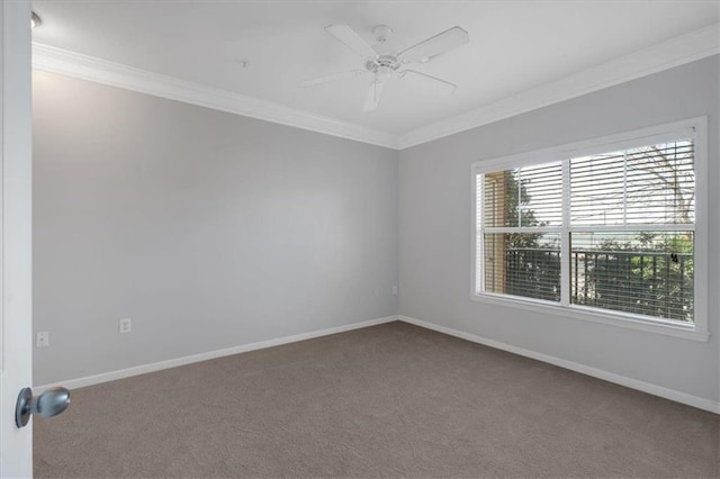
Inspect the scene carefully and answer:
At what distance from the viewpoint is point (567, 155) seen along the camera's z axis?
332cm

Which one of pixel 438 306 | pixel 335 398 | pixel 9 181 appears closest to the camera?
pixel 9 181

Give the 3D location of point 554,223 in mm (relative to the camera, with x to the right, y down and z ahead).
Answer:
(1936, -163, 3506)

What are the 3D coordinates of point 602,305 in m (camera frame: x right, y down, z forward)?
(2.17, 0.59, 3.15)

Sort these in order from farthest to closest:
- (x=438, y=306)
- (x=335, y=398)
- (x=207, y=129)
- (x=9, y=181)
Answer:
(x=438, y=306) → (x=207, y=129) → (x=335, y=398) → (x=9, y=181)

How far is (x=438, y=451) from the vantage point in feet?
6.75

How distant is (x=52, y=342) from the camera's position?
2.80m

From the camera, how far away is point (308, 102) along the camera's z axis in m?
3.85

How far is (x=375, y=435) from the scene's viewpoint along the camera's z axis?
2219 millimetres

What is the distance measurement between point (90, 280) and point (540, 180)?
4.27m

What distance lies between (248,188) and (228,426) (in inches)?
92.0

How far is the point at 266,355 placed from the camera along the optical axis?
143 inches

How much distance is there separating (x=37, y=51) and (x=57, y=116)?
483 millimetres

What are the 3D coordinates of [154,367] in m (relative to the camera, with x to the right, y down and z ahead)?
(-1.89, 1.17, 3.23)

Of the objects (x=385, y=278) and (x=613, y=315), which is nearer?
(x=613, y=315)

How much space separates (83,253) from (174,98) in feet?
5.27

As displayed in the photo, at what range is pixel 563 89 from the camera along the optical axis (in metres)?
3.29

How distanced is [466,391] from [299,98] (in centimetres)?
323

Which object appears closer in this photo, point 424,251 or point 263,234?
point 263,234

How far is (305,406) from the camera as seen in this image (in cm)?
259

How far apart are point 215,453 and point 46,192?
2.41 metres

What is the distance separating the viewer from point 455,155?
4.34m

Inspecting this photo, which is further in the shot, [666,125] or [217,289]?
[217,289]
